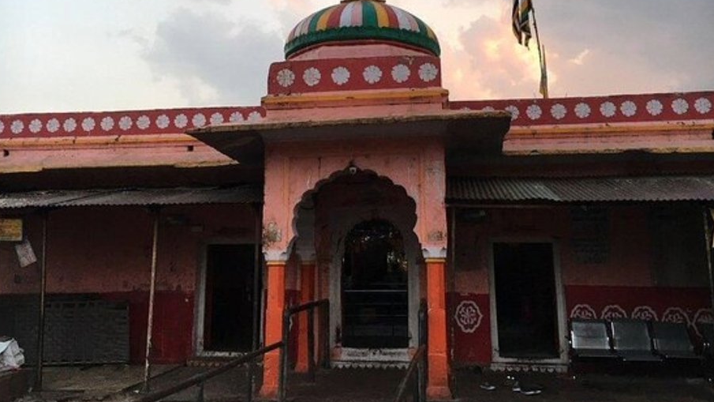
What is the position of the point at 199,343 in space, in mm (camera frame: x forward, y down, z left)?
(9423, 2400, 2652)

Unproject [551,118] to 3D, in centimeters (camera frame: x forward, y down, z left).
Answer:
(897, -132, -311)

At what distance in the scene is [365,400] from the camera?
6.69m

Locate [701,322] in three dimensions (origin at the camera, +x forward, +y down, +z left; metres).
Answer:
(8.12, 1.75, -4.97)

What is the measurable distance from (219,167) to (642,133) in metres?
6.56

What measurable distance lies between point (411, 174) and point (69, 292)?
6.55 meters

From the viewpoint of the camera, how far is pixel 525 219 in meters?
8.81

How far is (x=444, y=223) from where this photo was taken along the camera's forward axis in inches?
271

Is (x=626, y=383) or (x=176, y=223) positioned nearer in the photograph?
(x=626, y=383)

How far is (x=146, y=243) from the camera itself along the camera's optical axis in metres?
9.73

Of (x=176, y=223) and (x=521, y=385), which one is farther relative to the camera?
(x=176, y=223)

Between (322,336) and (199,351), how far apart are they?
2222 mm

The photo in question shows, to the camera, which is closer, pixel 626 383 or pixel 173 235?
pixel 626 383

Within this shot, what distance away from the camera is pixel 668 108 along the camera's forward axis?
8.76 meters

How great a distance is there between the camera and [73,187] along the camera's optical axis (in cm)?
963

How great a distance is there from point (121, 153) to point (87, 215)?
1.25 m

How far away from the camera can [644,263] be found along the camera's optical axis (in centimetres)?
850

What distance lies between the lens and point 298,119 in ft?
23.9

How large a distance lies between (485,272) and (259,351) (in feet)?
14.4

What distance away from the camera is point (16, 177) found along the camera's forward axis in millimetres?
9457

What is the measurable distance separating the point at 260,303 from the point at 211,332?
1.01m
